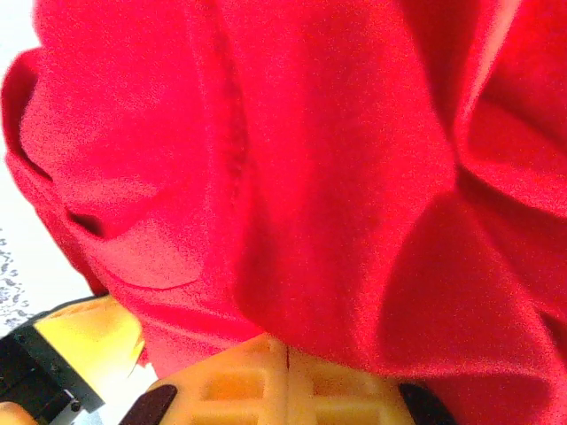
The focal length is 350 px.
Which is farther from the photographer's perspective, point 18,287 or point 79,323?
point 18,287

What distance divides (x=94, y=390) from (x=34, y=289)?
57.6 centimetres

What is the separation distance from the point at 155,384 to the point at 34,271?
73.2 cm

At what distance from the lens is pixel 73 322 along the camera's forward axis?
0.589 feet

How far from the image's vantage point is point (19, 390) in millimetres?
181

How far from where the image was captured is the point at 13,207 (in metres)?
0.64

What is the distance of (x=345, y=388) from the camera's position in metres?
0.07

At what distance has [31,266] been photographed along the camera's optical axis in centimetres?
64.2

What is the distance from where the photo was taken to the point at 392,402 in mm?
59

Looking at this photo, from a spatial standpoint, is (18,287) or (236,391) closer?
(236,391)

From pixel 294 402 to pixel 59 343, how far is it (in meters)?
0.18

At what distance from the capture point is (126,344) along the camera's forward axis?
17.7 centimetres

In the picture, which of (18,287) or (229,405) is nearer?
(229,405)

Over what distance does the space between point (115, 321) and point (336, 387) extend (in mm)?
143

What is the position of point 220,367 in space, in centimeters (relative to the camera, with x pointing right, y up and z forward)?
(-1.3, -3.1, 7.1)

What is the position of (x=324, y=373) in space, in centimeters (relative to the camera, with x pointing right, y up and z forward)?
(0.8, -3.2, 7.0)

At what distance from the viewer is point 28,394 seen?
183mm
